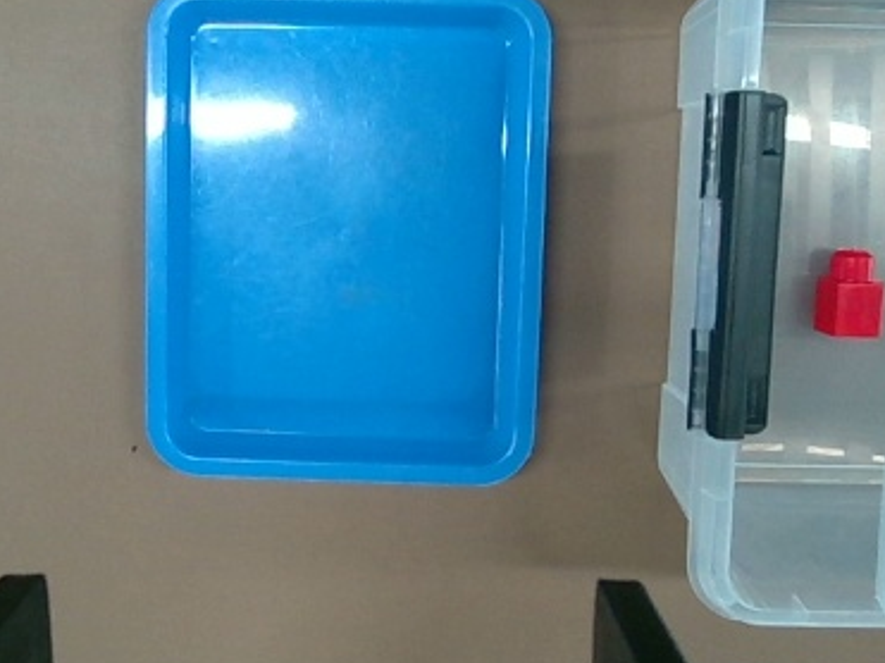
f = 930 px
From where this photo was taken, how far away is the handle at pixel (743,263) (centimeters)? 47.1 centimeters
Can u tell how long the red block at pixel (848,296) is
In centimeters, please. 5.9 centimeters
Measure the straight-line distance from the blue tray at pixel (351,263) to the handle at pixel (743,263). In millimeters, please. 269 millimeters
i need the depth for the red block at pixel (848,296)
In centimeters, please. 60.5 centimeters
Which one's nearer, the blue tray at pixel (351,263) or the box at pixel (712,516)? the box
